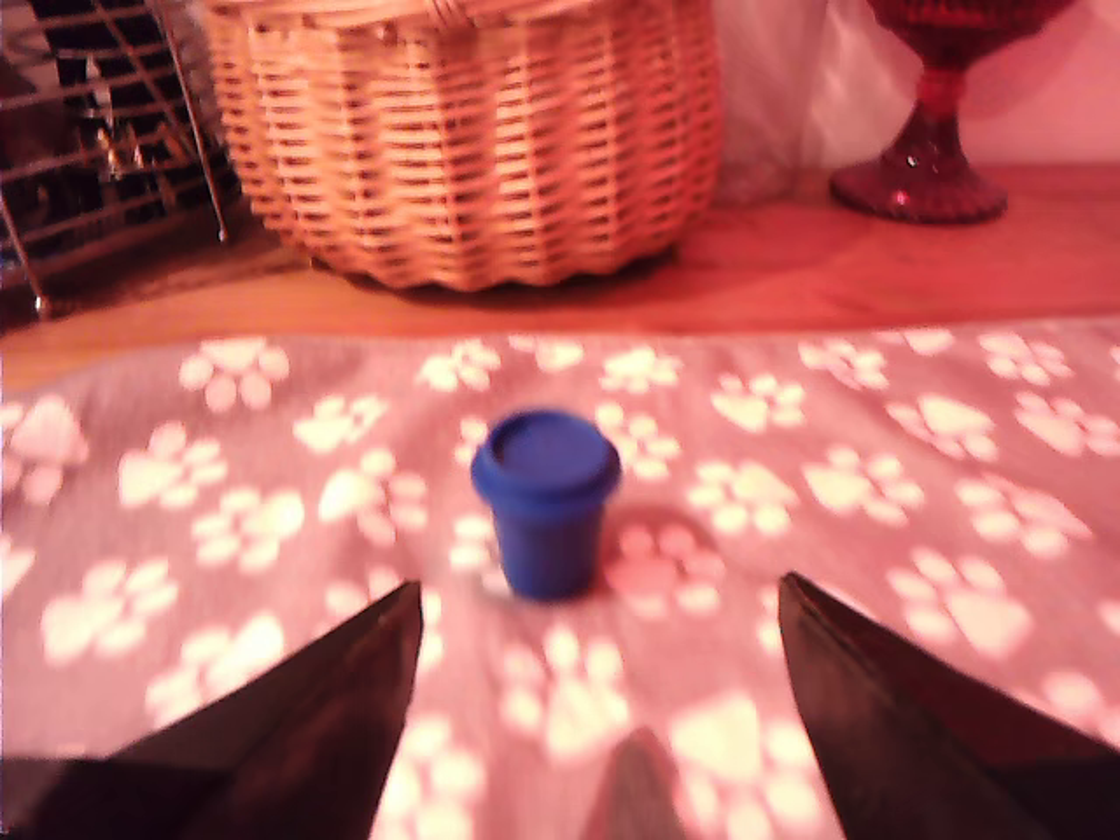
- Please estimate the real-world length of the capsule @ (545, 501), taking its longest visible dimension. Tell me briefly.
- About 0.048 metres.
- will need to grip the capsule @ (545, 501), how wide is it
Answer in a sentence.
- It's about 0.031 metres across.
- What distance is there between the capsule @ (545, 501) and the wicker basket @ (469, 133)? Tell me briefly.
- Best guess: 0.168 metres.
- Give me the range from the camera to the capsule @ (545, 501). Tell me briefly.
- Looks like 0.178 metres.
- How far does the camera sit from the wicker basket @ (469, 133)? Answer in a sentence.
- That's 0.288 metres.
